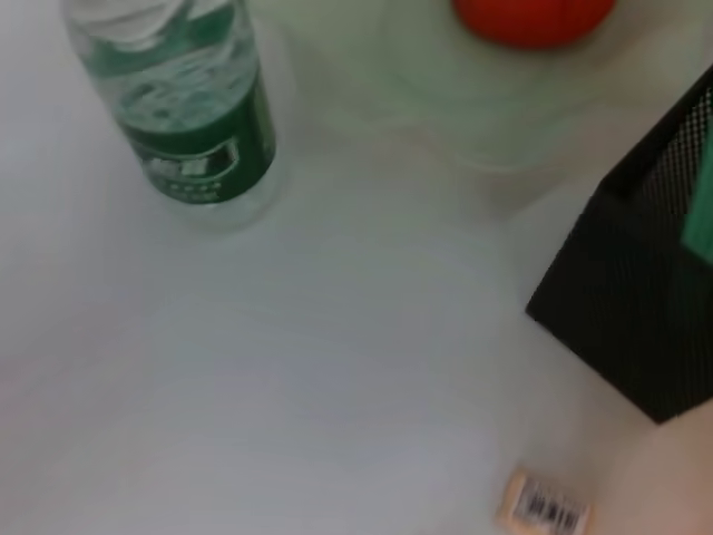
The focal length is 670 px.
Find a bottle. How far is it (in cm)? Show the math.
Location: (189, 112)
Endpoints: (114, 120), (265, 88)
Span in pixels = √((265 - 114)² + (120 - 88)²) = 154 px
Physical span ≈ 5.6 cm
Depth = focal length · physical span / span in pixels = 670 · 5.6 / 154 = 24.4 cm
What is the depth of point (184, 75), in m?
0.22
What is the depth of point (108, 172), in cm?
32.5
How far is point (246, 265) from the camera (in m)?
0.30
